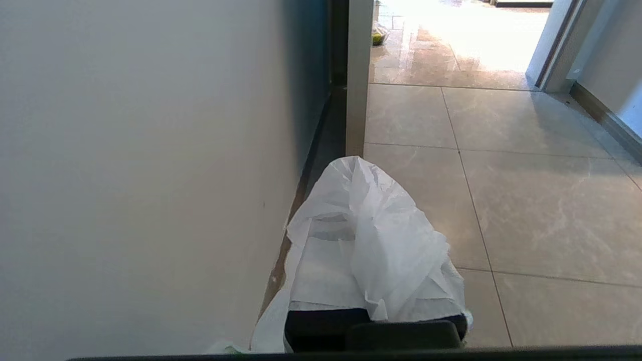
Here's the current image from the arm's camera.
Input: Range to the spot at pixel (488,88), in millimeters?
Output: 1808 mm.
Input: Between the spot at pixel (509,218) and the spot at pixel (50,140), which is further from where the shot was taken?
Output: The spot at pixel (509,218).
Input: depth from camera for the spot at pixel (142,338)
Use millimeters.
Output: 352 mm.
